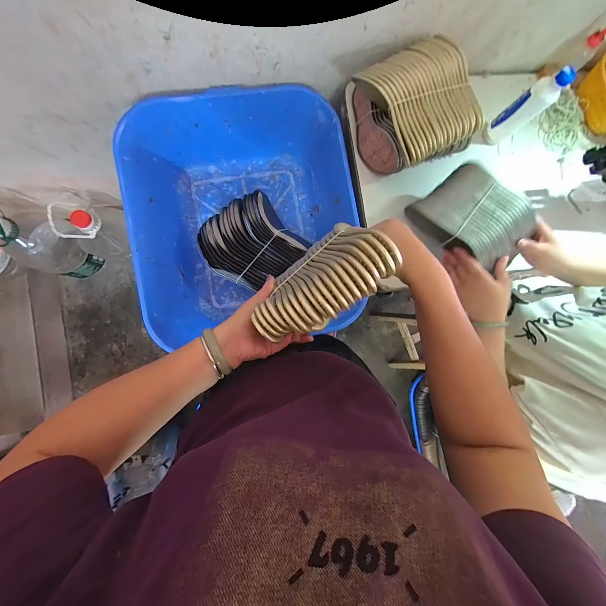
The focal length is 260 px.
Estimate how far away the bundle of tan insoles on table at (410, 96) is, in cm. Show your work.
Endpoints: (356, 150), (481, 109)
True span ≈ 29.0 cm
Span in the image = √((481 − 356)² + (150 − 109)²) = 132 px
Distance from the camera = focal length × true span ÷ span in the image = 260 × 29.0 ÷ 132 = 57.1 cm
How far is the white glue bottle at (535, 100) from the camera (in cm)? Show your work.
Endpoints: (485, 140), (575, 68)
True span ≈ 25.9 cm
Span in the image = √((575 − 485)² + (140 − 68)²) = 115 px
Distance from the camera = focal length × true span ÷ span in the image = 260 × 25.9 ÷ 115 = 58.6 cm
